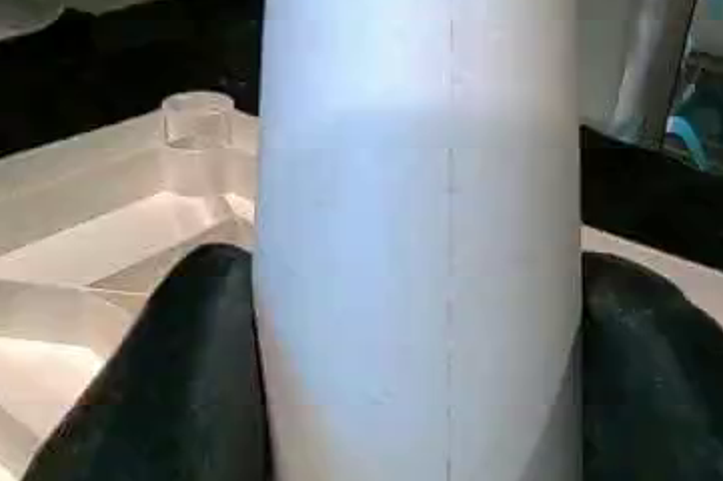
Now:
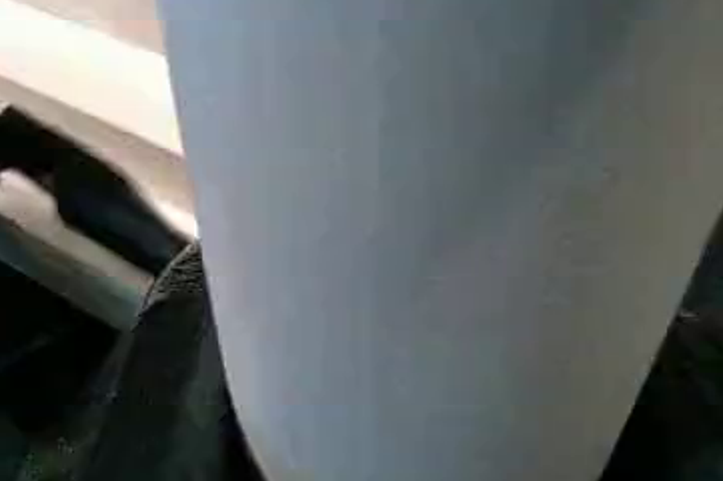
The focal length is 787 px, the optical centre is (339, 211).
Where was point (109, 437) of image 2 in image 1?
on the gripper
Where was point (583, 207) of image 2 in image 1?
out of view
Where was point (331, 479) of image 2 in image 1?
out of view
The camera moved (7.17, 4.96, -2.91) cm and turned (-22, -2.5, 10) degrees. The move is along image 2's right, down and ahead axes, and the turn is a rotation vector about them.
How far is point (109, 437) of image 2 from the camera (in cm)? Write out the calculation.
Match in image 1: it moves with the camera, so can't triangulate
Depth ≈ 6.5 cm
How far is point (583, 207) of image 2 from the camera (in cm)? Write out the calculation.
Match in image 1: out of view, so can't triangulate
Depth ≈ 5.1 cm
